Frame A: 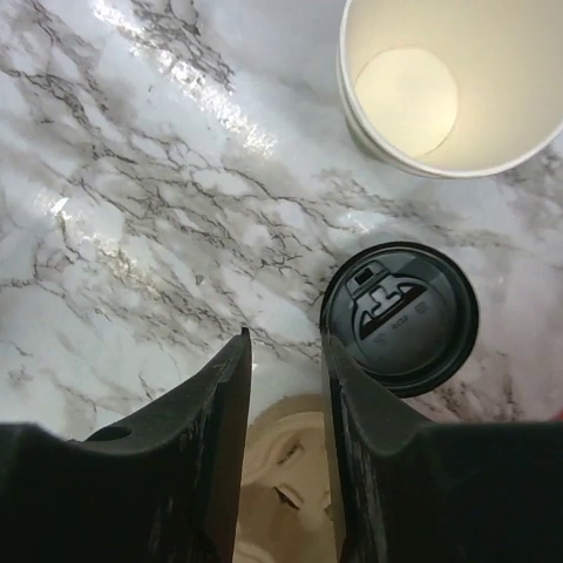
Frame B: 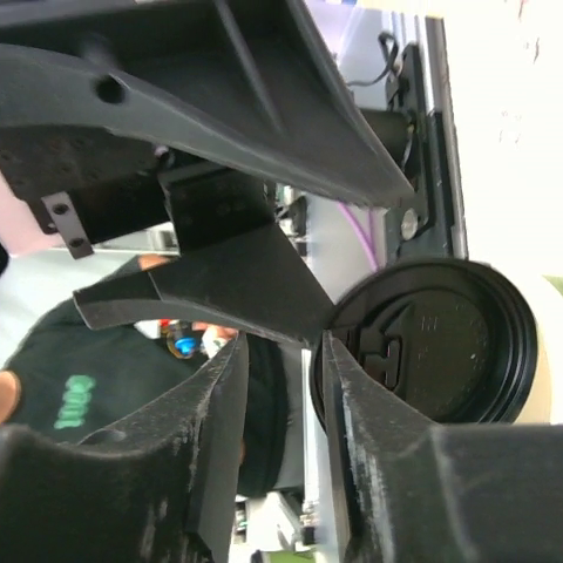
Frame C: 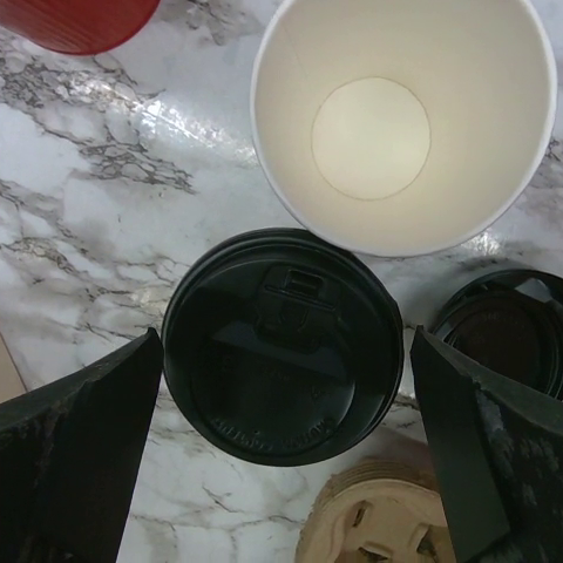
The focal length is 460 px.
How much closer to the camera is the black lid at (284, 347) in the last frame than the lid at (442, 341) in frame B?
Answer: 2.5 centimetres
